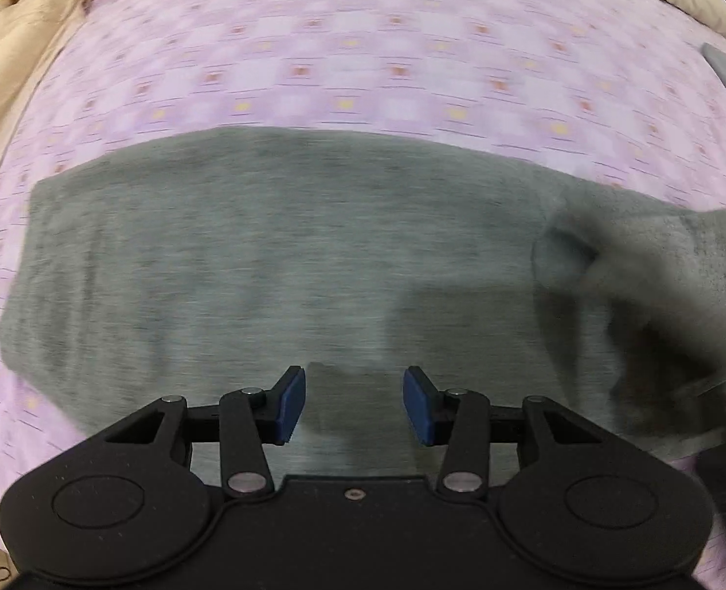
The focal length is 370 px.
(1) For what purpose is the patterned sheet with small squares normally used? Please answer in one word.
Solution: Covering
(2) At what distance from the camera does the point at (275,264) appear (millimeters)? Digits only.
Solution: 173
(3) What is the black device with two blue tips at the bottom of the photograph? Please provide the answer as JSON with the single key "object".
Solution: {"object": "gripper"}
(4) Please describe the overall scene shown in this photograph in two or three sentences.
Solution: A large piece of grey fabric, which may be a garment, lies across a pink and lilac cloth patterned with squares. The right side of the grey fabric is folded and partly blurred. A black gripper with two blue-tipped fingers is visible along the bottom edge.
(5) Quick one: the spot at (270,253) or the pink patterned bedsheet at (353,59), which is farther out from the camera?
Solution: pink patterned bedsheet at (353,59)
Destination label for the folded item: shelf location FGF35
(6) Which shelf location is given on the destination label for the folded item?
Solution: The shelf location given is FGF35.
